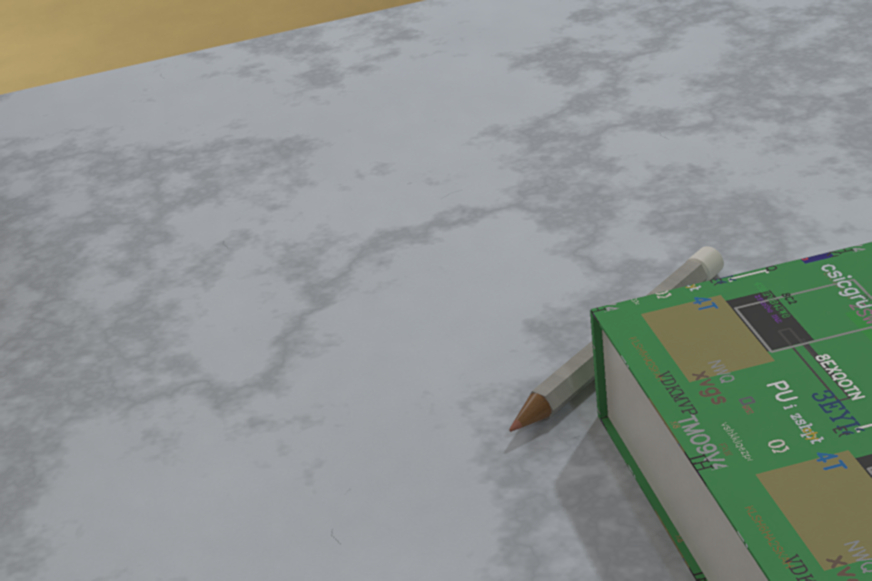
### Which object has the greater depth, point (857, 566) or point (315, 122)?
Point (315, 122), I'd say.

### Is point (776, 450) nearer to the point the photo was taken from than point (783, 183)? Return a boolean.
True

### Let me know the depth of point (772, 388). No need to be exact.
32 cm or so.

### Say the depth of point (871, 527). No need to be exact.
Looks like 28 cm.

### Quick one: depth of point (780, 479)? No need to be exact.
The camera is 29 cm from point (780, 479).

### how far is point (315, 122) from point (776, 450) in real life
No need to be exact.
Close to 28 cm.

